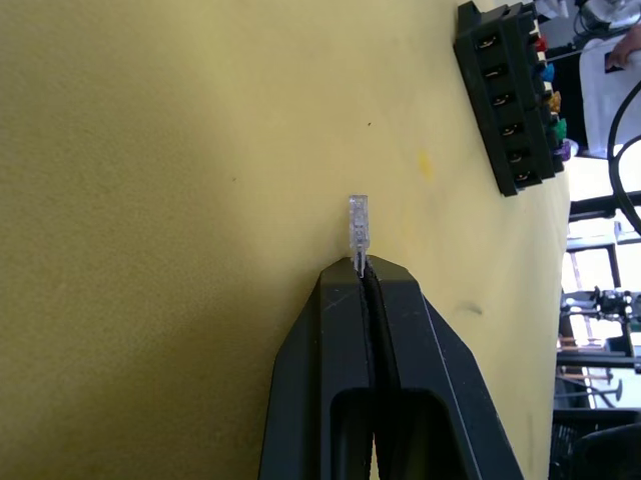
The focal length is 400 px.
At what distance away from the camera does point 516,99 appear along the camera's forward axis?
0.656 feet

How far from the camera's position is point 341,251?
0.314 ft

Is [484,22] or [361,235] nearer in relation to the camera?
[361,235]

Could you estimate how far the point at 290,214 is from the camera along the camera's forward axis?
85mm

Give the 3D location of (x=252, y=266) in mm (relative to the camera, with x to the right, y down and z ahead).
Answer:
(-13, 6, 75)

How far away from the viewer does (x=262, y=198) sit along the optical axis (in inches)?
3.14

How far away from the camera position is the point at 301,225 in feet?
0.285

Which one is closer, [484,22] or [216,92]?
[216,92]

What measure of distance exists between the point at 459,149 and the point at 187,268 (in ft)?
0.489

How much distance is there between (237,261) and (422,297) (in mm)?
35

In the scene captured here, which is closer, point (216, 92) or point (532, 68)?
point (216, 92)

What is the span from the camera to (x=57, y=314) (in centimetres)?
5.0

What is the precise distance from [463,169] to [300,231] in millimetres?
119

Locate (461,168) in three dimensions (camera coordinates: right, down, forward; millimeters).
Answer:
(64, -30, 177)

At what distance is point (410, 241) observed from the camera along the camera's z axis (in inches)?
4.87

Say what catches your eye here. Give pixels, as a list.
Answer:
- clear fuse (359, 220)

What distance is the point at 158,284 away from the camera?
61 millimetres

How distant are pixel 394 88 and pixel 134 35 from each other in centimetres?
9.2
